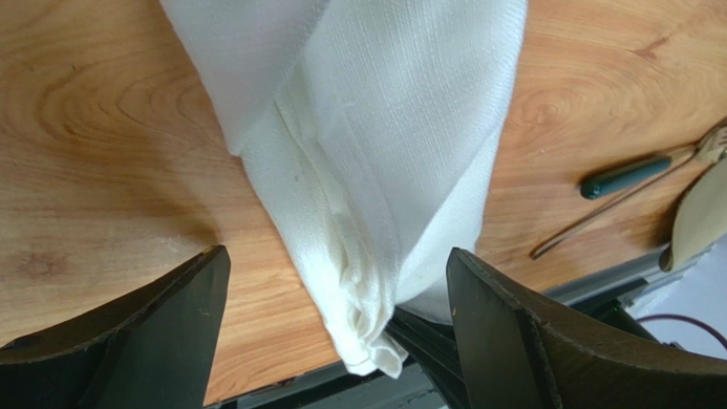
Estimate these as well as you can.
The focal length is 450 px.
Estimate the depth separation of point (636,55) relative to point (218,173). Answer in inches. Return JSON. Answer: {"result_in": 3.2}
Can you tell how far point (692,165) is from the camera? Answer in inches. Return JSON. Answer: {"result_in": 14.7}
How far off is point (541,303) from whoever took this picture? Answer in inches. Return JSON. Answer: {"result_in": 4.0}
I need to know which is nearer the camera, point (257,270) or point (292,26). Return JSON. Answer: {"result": "point (292,26)"}
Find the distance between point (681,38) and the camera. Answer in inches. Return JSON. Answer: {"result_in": 8.9}
